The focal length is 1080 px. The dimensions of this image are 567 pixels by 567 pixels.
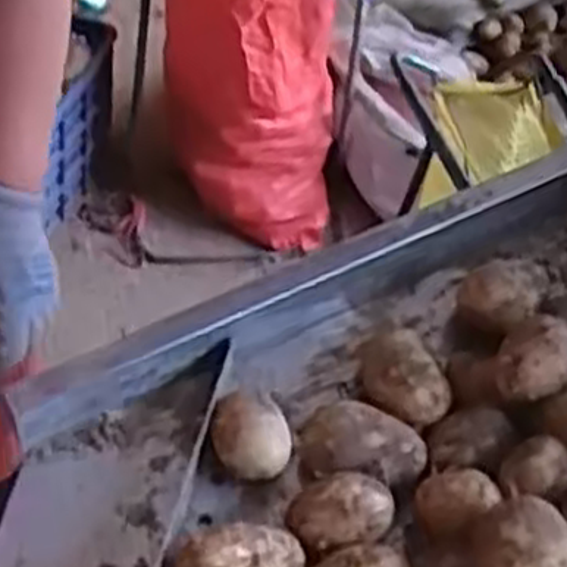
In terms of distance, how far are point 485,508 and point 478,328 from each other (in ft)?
0.540

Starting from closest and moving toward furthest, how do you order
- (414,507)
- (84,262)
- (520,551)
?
1. (520,551)
2. (414,507)
3. (84,262)

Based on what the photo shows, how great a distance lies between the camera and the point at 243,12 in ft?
5.122

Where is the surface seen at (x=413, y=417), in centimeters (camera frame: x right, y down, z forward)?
(8.8, 9.0, 74.6)

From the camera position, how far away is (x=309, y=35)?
167.5 cm

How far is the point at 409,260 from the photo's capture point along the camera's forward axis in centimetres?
85.1

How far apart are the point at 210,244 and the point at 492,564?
4.086 ft

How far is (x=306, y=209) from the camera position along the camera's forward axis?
6.038 feet

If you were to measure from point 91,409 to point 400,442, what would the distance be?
213mm

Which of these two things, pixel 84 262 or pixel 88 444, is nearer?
pixel 88 444

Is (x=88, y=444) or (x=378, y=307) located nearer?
(x=88, y=444)

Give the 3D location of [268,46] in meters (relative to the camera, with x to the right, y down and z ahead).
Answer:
(-0.024, -0.368, 1.648)

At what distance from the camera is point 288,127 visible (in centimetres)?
172.8

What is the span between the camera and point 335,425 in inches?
29.03

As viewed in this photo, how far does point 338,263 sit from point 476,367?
129mm

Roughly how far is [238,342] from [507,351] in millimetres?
192

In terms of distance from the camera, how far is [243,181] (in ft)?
5.898

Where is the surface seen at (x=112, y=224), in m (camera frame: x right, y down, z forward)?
(-0.292, -0.102, 1.834)

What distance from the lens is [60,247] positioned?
1.802 m

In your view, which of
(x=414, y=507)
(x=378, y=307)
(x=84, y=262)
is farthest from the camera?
(x=84, y=262)

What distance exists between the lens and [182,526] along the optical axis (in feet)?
2.397

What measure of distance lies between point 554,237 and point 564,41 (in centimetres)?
120.9

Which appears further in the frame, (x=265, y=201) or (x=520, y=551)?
(x=265, y=201)
